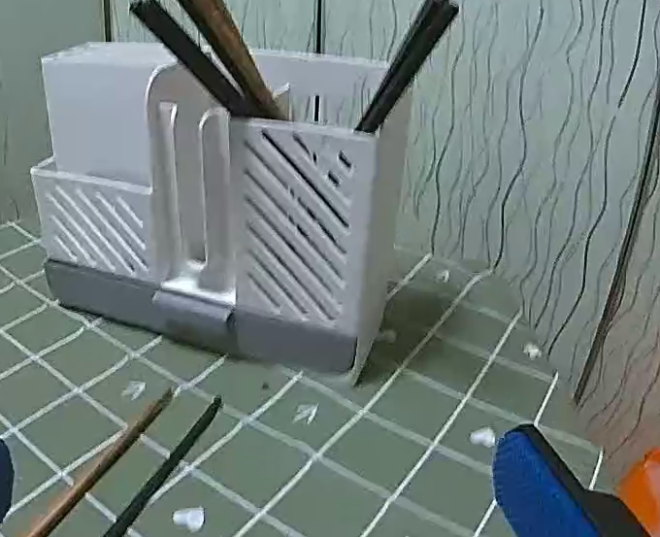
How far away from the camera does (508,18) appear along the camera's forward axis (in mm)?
627

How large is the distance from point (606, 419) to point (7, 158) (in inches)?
39.69

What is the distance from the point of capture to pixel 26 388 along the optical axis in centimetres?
33.7

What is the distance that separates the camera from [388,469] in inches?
12.36

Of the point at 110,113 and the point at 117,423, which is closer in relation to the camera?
the point at 117,423

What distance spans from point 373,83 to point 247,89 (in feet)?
0.282

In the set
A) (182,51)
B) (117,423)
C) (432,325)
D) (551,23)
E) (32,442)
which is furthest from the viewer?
(551,23)

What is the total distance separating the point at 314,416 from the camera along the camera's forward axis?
345mm

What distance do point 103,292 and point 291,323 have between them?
13.9 centimetres

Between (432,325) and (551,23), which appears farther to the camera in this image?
(551,23)

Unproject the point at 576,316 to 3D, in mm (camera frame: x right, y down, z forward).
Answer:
(317, 59, 720)

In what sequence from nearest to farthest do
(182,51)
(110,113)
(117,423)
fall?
(182,51), (117,423), (110,113)

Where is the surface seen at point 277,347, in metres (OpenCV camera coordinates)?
(-0.033, 0.049, 0.371)

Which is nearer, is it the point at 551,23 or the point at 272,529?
the point at 272,529

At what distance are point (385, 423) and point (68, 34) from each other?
2.937ft

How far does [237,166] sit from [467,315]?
0.735 ft

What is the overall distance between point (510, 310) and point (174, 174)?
27.8 centimetres

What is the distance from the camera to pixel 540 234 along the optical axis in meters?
0.712

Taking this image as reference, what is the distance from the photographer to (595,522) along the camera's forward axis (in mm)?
82

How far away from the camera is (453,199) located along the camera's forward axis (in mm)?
762

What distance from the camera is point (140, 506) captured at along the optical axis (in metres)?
0.272

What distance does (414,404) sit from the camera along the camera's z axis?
1.194 ft

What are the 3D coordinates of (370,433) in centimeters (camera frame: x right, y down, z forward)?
(2.5, 9.5, 33.9)
